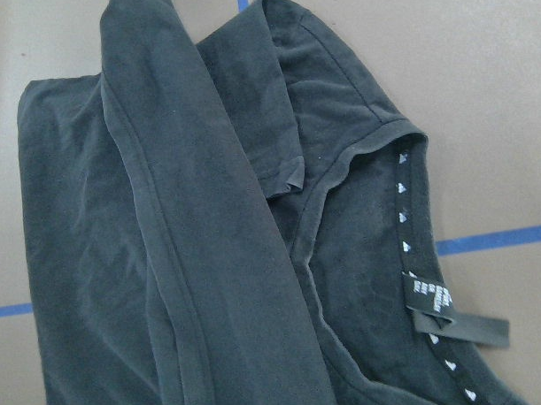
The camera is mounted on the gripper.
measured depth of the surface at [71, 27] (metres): 0.44
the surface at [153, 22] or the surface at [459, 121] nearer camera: surface at [459, 121]
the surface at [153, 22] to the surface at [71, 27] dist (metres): 0.19
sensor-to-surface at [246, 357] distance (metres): 0.29
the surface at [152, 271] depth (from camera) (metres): 0.33
